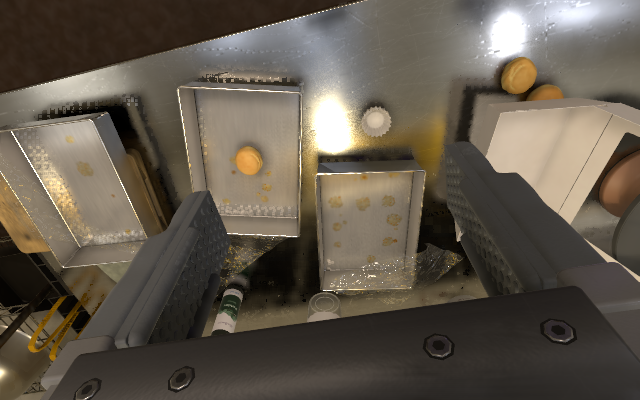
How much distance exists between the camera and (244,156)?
58.8cm

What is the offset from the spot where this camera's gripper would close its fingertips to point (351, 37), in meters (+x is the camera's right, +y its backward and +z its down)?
(0.041, -0.372, -0.231)

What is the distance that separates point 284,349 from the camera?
63 millimetres

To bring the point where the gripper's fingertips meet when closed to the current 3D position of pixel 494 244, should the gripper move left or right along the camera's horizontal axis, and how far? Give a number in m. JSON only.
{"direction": "right", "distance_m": 0.041}

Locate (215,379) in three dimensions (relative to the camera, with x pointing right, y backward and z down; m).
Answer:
(-0.017, -0.061, 0.030)

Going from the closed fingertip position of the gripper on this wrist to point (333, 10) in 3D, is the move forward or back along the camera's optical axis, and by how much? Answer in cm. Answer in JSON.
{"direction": "forward", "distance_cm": 35.5}

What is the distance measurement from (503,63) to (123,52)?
128.3 cm

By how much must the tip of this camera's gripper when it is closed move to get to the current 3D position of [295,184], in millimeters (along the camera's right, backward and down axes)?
(-47, -495, -26)

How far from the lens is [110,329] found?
91mm

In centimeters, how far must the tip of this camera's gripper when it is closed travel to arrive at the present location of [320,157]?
47.5

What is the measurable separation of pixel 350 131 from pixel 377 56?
12.0cm

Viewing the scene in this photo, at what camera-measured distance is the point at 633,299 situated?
0.219ft

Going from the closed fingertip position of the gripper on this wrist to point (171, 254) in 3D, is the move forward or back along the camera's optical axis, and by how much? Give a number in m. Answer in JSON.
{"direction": "back", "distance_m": 0.038}

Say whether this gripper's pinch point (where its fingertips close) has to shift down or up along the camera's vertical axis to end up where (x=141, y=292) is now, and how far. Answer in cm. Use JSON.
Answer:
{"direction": "down", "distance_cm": 2.7}

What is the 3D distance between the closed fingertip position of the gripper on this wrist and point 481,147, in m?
0.449

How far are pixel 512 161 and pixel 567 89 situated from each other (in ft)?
0.426

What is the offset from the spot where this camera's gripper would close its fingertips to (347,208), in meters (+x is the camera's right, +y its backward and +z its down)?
(0.047, -0.520, 0.017)

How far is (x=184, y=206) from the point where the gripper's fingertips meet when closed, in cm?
5.7

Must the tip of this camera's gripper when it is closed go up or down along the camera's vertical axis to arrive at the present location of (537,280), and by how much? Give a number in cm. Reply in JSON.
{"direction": "down", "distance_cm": 1.8}

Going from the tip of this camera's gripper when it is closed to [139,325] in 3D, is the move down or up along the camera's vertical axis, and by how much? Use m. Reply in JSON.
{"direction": "down", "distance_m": 0.033}
